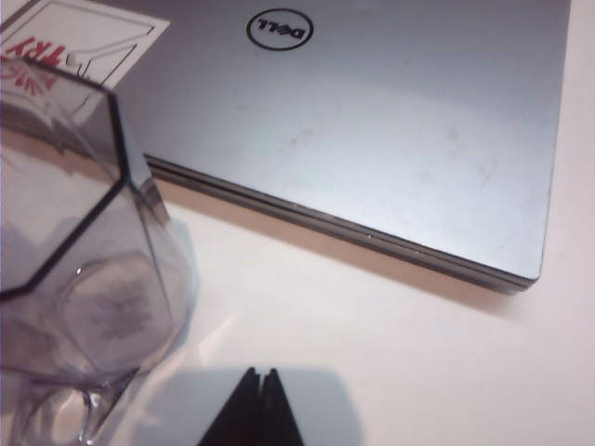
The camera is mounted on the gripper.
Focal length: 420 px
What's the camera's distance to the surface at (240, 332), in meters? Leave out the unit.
0.182
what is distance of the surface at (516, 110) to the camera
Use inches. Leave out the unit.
8.7
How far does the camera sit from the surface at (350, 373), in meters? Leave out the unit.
0.173
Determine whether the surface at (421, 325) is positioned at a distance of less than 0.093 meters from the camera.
no
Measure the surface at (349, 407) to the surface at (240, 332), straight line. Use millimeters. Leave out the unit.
54
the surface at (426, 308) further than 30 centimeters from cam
no
